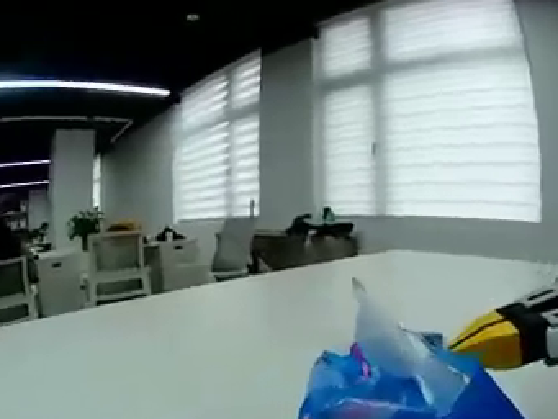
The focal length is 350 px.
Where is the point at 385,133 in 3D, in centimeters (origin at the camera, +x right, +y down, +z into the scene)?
(74.4, -56.8, 238.9)

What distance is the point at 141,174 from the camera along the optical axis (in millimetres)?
5130

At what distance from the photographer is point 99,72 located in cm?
363.2

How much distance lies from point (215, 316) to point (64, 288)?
7.452 feet

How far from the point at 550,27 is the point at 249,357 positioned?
2.459 metres

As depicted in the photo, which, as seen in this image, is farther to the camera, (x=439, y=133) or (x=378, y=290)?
(x=439, y=133)

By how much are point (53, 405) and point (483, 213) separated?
7.211 ft

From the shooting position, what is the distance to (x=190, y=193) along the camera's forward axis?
13.713 feet

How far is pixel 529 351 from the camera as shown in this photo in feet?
0.551

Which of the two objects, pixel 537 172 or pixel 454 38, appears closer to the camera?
pixel 537 172

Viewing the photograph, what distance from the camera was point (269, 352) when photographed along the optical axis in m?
0.474

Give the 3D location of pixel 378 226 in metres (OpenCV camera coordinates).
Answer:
(0.705, 0.114, 2.397)

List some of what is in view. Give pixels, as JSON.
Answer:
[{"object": "blue tissue pack", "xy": [423, 398]}]

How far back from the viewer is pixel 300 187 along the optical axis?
291.5cm

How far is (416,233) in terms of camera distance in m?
2.181

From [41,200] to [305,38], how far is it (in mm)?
4625

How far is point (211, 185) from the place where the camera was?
151.78 inches

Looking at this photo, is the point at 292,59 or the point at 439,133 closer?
the point at 439,133
